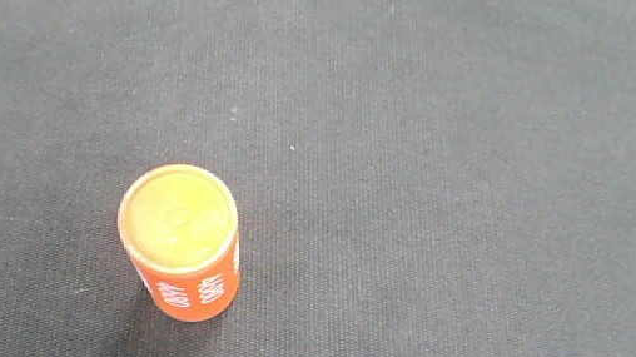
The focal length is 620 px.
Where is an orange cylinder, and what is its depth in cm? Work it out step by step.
Pixel: (179, 244)
Opposite edges: (123, 244), (238, 241)
Apparent size = sqrt((238 - 123)^2 + (244 - 241)^2) = 115 px
True size: about 4.4 cm
Distance = focal length * true size / apparent size = 620 * 4.4 / 115 = 23.7 cm
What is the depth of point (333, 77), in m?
0.335
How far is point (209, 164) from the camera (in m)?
0.320
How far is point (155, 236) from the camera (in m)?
0.234
